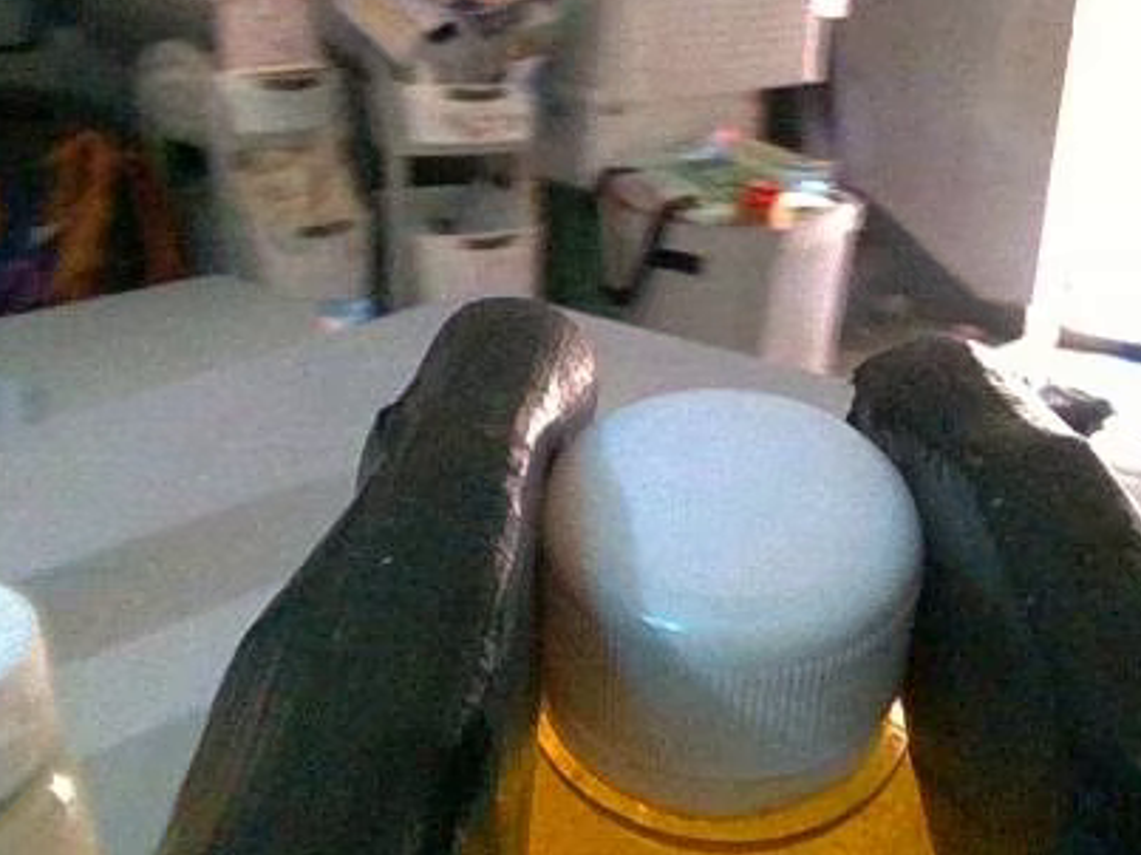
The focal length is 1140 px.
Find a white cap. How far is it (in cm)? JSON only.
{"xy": [729, 530], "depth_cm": 7.7}
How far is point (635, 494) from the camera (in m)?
0.080
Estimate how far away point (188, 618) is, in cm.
39.9
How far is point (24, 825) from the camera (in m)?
0.151
